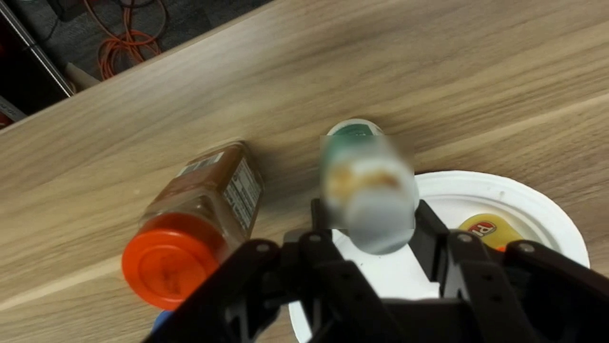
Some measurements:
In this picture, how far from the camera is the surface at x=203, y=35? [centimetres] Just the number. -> 21.1
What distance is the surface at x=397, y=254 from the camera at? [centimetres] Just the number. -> 26.7
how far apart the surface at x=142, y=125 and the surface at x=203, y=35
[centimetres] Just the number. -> 7.4
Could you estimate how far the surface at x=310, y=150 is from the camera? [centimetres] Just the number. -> 23.7
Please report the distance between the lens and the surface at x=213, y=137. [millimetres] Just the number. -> 236
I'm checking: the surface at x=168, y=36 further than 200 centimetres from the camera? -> no
